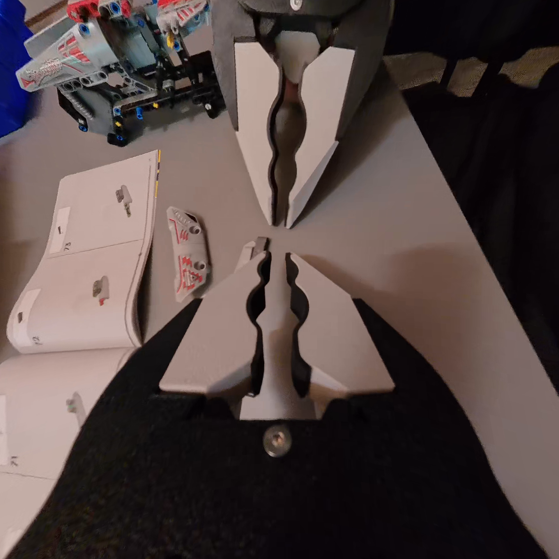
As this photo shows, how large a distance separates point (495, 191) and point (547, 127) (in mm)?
43

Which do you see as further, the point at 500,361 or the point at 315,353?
the point at 500,361

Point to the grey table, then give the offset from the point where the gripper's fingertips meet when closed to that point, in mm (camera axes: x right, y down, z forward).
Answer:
(378,242), offset (69, -12, 11)

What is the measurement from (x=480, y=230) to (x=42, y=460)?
362 mm

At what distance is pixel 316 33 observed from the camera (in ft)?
0.41

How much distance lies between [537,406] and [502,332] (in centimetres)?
3.8

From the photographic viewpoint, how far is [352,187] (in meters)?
0.18

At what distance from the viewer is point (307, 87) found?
13.0 centimetres

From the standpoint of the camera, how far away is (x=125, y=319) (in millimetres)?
182

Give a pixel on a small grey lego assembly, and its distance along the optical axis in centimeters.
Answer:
(261, 242), 17.8 centimeters

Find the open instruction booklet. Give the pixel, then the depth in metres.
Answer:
[90,257], 0.220 metres

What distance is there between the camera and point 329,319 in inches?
3.42

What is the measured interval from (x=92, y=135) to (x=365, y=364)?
37.3 cm

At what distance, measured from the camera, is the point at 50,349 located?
203mm

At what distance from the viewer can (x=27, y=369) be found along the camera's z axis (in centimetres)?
19.0

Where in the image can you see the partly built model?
(121,75)

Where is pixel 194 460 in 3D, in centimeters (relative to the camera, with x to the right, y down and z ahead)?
(-1.7, 3.6, 4.7)

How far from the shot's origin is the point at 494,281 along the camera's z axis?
0.14 metres

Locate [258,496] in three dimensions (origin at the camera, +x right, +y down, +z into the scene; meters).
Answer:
(-0.004, 0.039, 0.042)

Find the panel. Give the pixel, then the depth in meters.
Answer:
[189,254], 0.184 meters

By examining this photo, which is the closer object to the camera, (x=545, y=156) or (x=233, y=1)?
(x=233, y=1)

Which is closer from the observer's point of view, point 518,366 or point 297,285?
point 297,285
